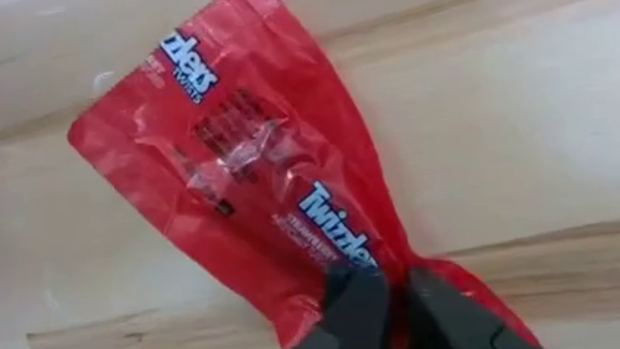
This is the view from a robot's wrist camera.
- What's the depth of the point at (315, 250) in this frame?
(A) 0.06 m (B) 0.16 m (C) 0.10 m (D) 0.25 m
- (C) 0.10 m
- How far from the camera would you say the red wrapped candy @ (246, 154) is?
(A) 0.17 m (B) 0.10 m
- (B) 0.10 m
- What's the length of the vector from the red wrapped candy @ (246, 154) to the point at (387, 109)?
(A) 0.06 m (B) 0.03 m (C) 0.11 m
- (B) 0.03 m
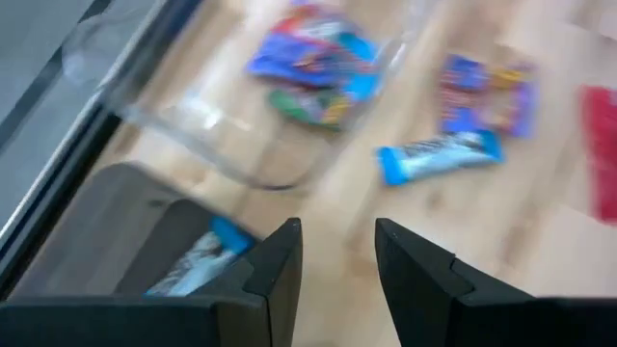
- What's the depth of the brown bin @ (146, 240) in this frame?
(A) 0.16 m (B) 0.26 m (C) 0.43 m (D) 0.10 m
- (B) 0.26 m
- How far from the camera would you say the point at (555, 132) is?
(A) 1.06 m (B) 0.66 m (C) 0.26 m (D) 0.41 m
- (C) 0.26 m
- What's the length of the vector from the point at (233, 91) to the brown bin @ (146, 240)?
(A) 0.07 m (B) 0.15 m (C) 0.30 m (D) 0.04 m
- (B) 0.15 m
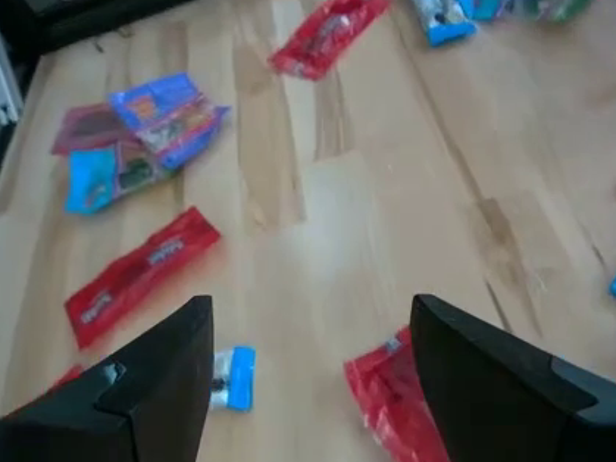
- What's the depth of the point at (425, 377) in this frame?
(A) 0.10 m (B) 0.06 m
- (A) 0.10 m
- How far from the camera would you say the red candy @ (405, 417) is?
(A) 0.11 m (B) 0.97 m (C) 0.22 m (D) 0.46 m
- (C) 0.22 m
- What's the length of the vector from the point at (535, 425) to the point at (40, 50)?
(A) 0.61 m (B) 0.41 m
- (A) 0.61 m
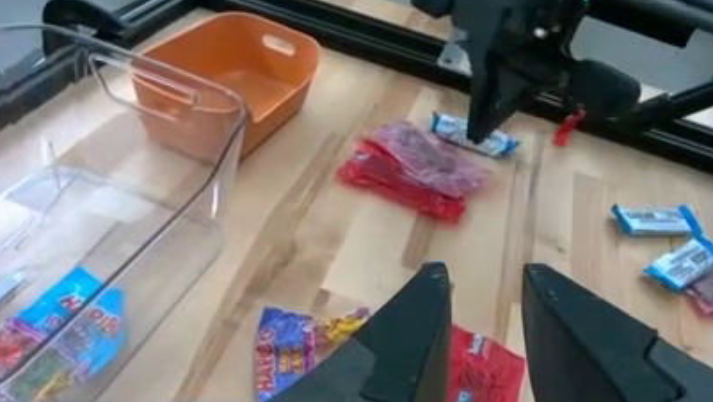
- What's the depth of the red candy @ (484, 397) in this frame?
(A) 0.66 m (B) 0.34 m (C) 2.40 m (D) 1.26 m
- (B) 0.34 m
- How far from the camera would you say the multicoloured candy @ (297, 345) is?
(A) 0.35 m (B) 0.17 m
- (A) 0.35 m
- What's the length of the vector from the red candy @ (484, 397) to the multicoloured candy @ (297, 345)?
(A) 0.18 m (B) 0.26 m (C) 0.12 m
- (C) 0.12 m
